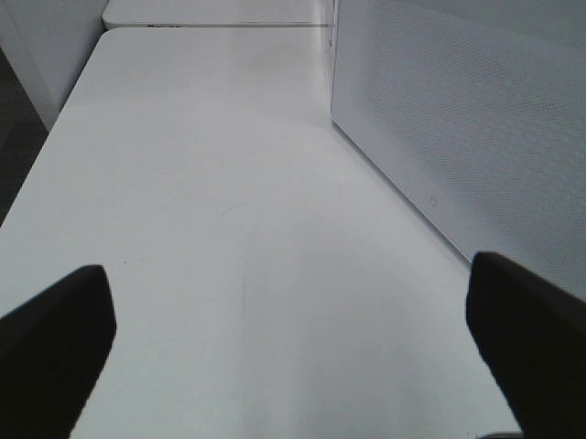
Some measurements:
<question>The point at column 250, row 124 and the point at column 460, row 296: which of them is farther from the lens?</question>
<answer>the point at column 250, row 124</answer>
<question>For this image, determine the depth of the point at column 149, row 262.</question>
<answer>0.430 meters</answer>
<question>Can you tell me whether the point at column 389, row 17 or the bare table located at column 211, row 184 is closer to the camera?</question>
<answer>the point at column 389, row 17</answer>
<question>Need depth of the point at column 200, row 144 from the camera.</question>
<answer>0.536 meters</answer>
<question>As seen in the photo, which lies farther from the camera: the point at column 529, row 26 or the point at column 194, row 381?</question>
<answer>the point at column 194, row 381</answer>
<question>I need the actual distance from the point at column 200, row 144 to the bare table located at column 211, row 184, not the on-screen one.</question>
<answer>0.067 meters</answer>
